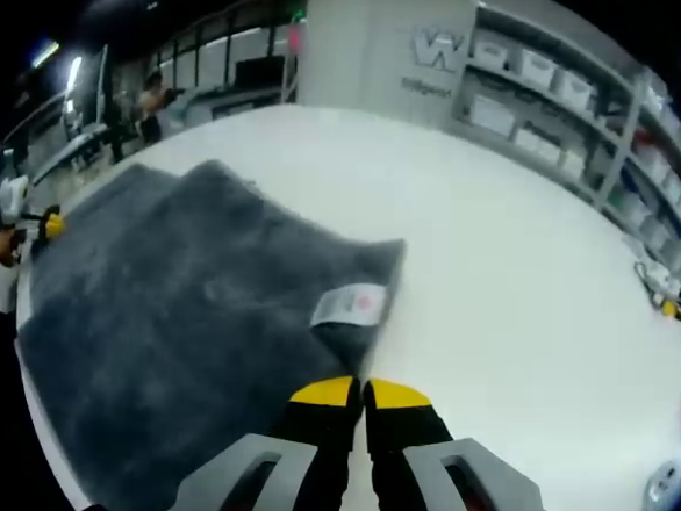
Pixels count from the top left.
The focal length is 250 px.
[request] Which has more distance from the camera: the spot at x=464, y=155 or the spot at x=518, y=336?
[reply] spot at x=464, y=155
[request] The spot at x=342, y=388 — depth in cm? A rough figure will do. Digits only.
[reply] 9
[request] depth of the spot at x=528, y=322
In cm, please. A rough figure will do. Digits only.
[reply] 18
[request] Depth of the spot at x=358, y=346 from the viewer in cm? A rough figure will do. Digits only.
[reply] 14
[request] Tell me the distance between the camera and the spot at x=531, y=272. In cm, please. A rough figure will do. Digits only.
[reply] 24
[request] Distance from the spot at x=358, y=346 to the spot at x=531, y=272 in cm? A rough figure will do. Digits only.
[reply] 25
